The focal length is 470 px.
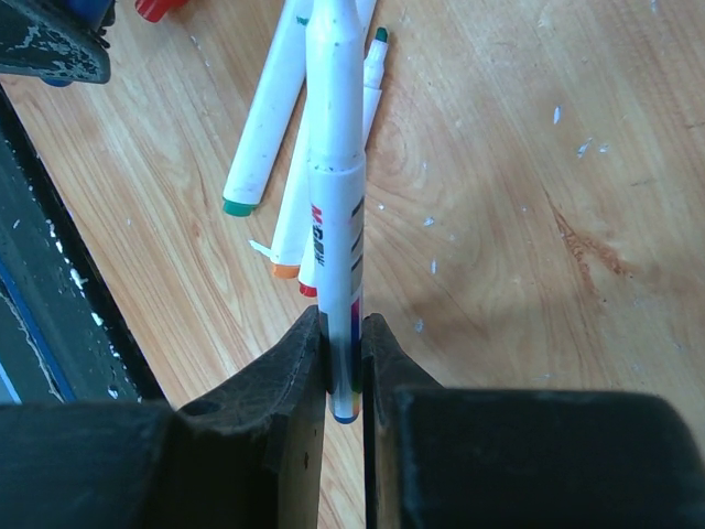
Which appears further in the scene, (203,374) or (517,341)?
(203,374)

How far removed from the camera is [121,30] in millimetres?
183

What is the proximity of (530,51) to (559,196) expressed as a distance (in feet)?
0.12

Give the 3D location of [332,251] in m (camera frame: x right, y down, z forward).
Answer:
(-0.004, -0.003, 0.095)

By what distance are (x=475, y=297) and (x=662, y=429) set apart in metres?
0.11

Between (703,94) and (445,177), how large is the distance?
6.3 cm

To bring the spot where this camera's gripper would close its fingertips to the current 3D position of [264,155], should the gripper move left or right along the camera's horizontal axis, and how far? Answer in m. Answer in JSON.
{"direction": "left", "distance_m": 0.027}

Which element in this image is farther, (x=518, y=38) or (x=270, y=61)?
(x=270, y=61)

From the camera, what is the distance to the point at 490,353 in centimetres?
14.4

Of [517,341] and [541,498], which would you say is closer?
[541,498]

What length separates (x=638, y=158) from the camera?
112mm

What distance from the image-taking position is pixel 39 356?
279mm

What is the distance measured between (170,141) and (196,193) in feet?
0.07

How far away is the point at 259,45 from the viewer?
15.5 cm

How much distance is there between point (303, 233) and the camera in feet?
0.51

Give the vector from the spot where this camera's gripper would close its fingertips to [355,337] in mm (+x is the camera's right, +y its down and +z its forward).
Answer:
(3, 1, -34)

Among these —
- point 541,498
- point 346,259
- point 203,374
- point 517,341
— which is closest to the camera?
point 541,498

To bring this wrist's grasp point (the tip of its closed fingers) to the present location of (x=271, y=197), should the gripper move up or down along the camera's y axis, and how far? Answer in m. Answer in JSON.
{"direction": "up", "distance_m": 0.041}

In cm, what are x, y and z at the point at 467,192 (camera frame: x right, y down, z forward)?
(3.3, -2.1, 13.4)

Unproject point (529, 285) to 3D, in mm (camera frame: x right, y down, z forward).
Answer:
(50, 6, 133)

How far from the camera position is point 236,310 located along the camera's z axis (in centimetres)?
19.3

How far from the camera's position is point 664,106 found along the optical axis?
10.6 centimetres

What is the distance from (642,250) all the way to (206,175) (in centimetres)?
14.8

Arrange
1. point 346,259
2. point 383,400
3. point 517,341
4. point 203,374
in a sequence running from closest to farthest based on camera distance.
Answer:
point 383,400 → point 346,259 → point 517,341 → point 203,374

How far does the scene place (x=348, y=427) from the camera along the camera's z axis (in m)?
0.18

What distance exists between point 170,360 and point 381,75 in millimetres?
164

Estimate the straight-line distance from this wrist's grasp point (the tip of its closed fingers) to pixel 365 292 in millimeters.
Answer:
15
